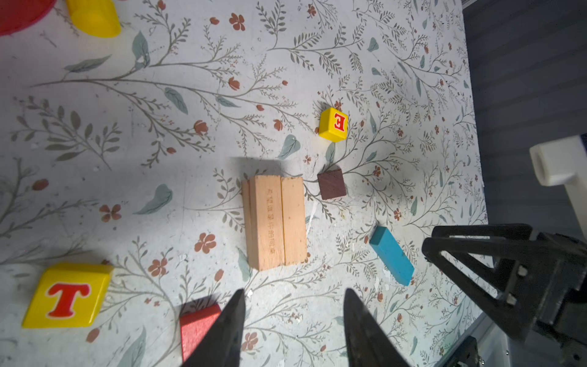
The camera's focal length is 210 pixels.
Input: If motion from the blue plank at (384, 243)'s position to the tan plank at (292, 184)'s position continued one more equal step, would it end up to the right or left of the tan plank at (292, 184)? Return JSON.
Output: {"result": "left"}
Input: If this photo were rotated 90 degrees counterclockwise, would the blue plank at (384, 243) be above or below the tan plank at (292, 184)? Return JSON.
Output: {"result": "above"}
